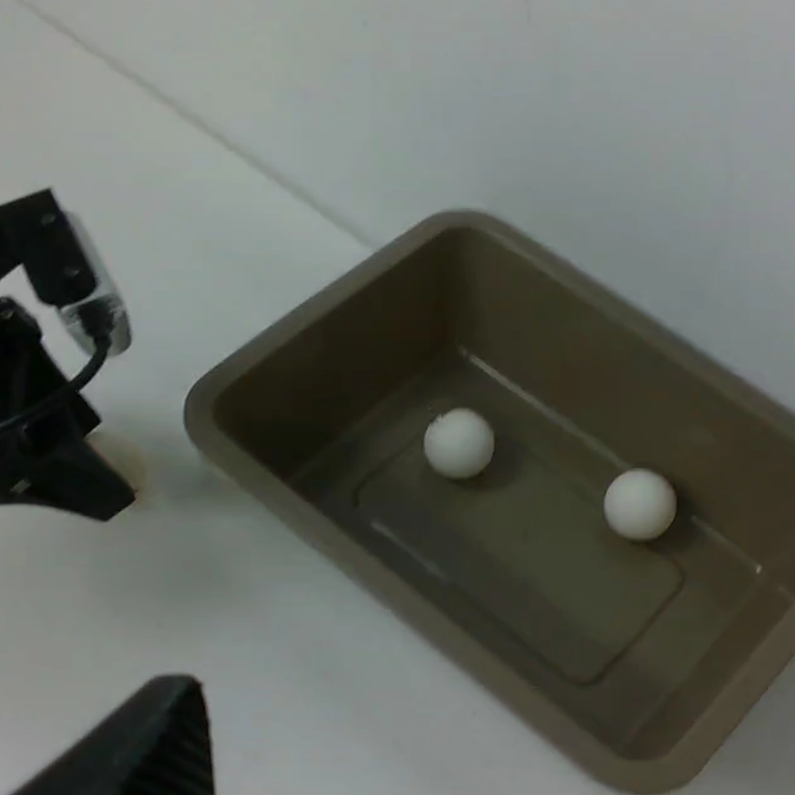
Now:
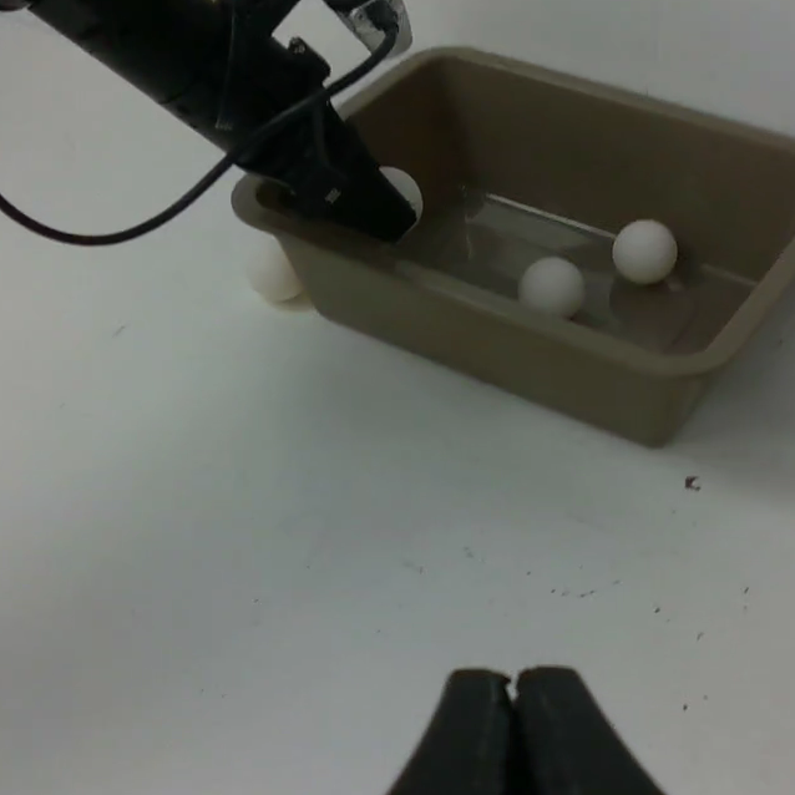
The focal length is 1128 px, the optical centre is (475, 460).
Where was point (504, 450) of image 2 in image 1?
[436, 741]
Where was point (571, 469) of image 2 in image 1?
[502, 782]
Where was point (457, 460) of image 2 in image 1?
[384, 745]
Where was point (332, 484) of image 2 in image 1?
[241, 753]
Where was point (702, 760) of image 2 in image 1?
out of view
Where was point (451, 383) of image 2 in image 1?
[398, 632]
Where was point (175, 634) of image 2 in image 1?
out of view
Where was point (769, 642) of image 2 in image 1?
out of view
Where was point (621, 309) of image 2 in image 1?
[601, 562]
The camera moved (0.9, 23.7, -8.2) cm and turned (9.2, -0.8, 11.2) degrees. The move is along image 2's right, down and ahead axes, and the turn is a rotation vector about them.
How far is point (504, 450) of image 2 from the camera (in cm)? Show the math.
Match in image 1: (436, 741)
Lens distortion: small
Corrected for the turn = (436, 741) rotated by (-9.2, 0.8, -11.2) degrees = (527, 943)
Shift in y = 943 − 450 = 493 px
Pixels from centre = 943 − 460 = 483 px
Depth = (focal length × move down − pixels from centre × move ahead) / shift = (1128 × 23.7 − 483 × (-8.2)) / 493 = (26733.6 − (-3960.6)) / 493 = 30694.2 / 493 = 62.3 cm
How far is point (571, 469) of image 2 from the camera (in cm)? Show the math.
Match in image 1: (502, 782)
Lens distortion: small
Corrected for the turn = (502, 782) rotated by (-9.2, 0.8, -11.2) degrees = (604, 974)
Shift in y = 974 − 469 = 505 px
Pixels from centre = 974 − 460 = 514 px
Depth = (focal length × move down − pixels from centre × move ahead) / shift = (1128 × 23.7 − 514 × (-8.2)) / 505 = (26733.6 − (-4214.8)) / 505 = 30948.4 / 505 = 61.3 cm
